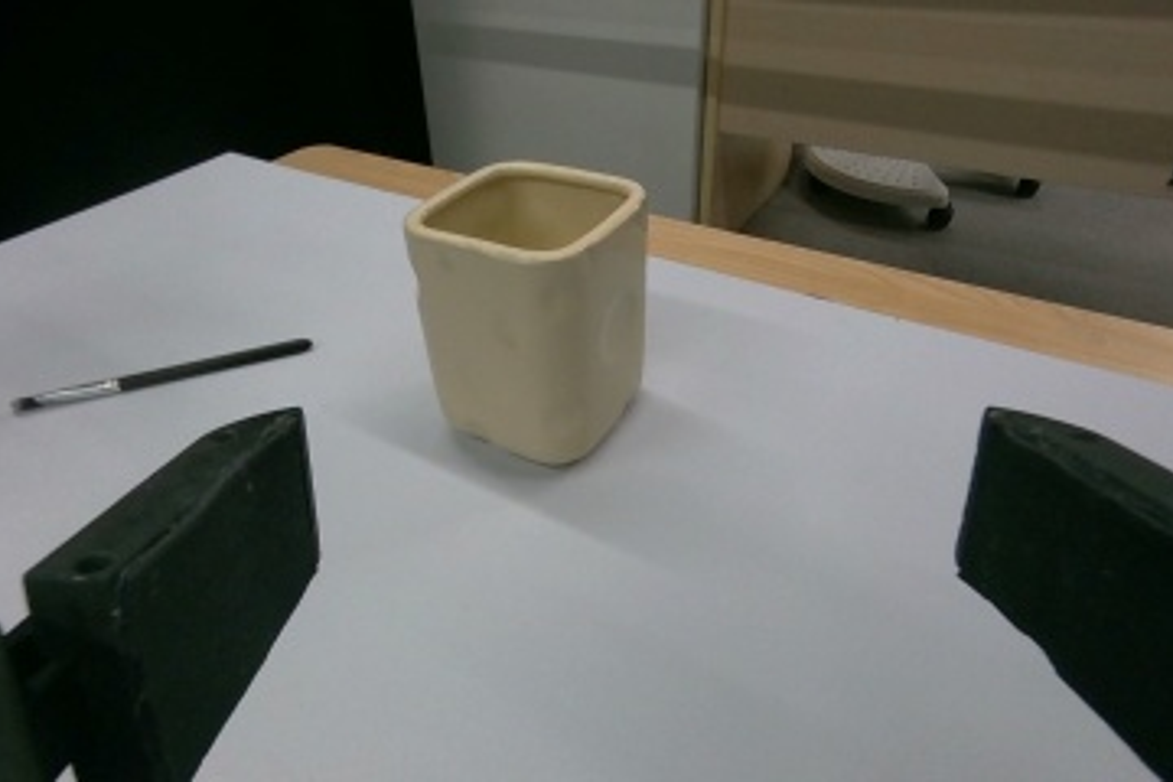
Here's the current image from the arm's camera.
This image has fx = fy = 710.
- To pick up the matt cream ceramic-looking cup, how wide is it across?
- 9.4 cm
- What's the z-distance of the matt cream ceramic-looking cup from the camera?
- 25.7 cm
